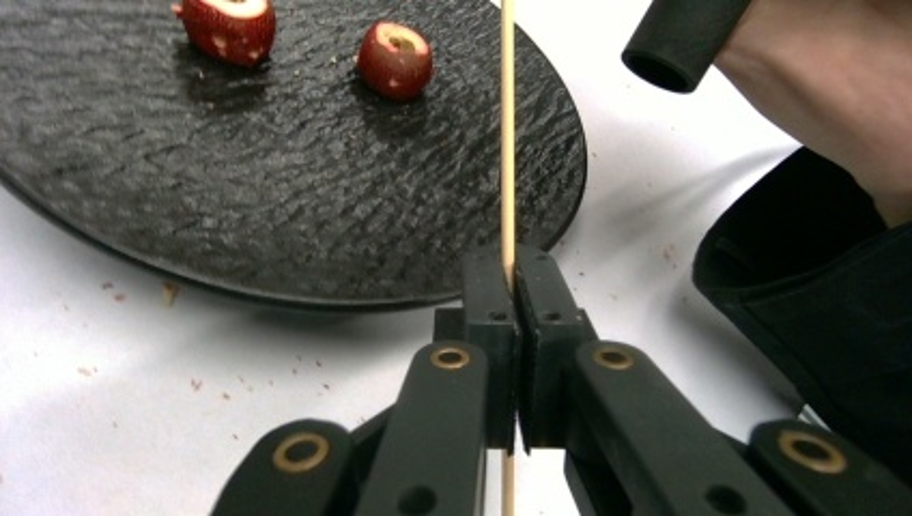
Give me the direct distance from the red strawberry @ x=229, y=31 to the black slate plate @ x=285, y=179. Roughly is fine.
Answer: 6cm
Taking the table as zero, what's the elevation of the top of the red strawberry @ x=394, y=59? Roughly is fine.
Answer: 3cm
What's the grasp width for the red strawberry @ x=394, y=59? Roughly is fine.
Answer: 3cm
